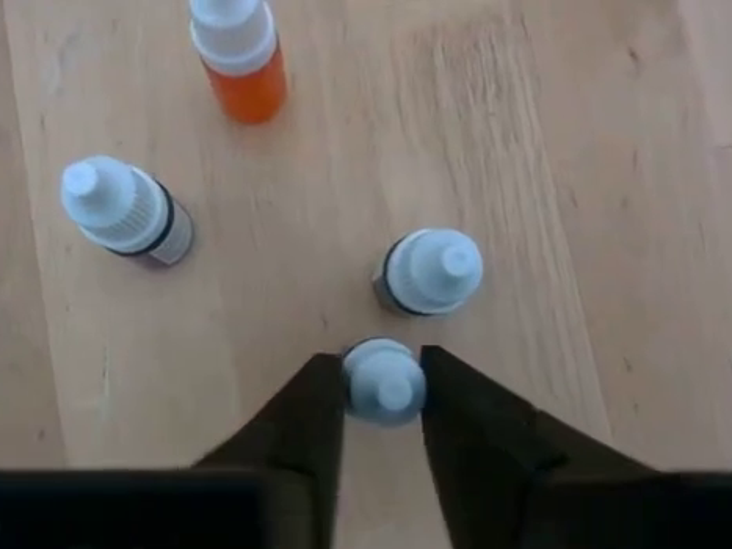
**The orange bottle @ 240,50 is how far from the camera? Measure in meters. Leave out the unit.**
0.10

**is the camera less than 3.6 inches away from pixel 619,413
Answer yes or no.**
No.

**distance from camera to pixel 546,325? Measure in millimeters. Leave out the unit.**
134

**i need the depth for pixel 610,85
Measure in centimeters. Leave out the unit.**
14

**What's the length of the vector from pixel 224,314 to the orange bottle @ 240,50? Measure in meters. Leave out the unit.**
0.06

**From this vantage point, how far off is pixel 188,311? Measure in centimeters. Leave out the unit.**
13

